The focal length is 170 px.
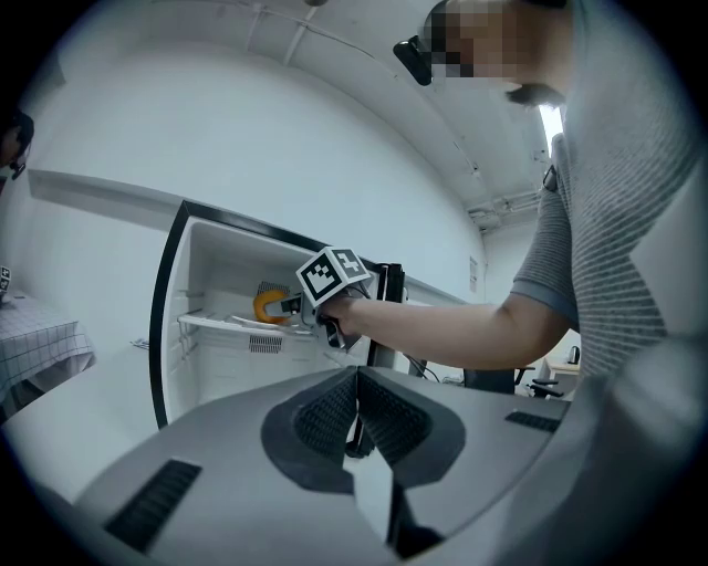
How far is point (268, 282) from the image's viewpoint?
432 mm

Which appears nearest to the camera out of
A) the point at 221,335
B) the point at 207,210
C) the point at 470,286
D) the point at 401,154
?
the point at 207,210

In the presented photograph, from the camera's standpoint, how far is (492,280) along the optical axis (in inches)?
101.55

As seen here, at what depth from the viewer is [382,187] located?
48.24 inches

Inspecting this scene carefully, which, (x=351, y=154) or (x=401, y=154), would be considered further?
(x=401, y=154)

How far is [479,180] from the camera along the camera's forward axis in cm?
161.8

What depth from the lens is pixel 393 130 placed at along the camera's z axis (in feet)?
4.562

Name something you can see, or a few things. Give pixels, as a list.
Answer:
- food [259, 307]

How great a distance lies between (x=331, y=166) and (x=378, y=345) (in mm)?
1131

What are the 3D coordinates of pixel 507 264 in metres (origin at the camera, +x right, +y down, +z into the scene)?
(2.721, -0.324, 2.371)

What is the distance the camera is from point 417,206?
4.876 feet

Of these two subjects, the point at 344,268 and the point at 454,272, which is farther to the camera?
the point at 454,272

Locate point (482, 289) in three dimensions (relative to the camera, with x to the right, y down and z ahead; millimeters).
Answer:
(2304, 114, 2584)

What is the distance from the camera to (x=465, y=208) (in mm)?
2297

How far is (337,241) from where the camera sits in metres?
0.997

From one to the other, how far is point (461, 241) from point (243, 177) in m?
2.490

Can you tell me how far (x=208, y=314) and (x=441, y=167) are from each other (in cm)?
253.0

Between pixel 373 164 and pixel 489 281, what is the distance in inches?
115.27
